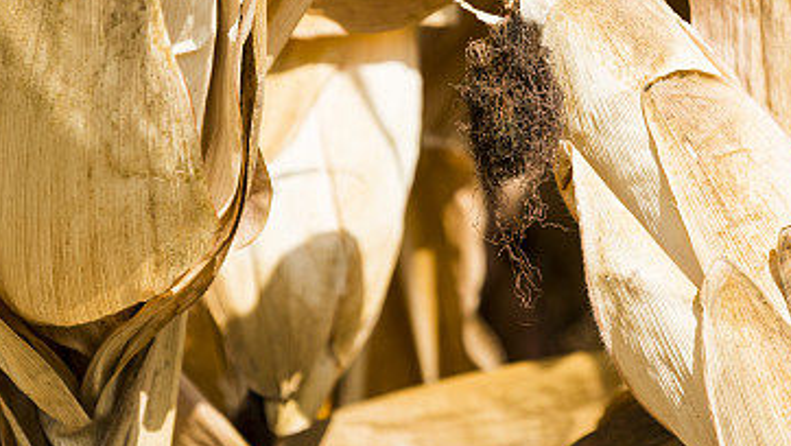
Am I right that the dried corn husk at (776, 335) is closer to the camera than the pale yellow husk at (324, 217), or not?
yep
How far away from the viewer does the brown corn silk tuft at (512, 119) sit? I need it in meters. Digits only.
0.570
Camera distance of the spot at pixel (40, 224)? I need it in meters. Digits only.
0.518
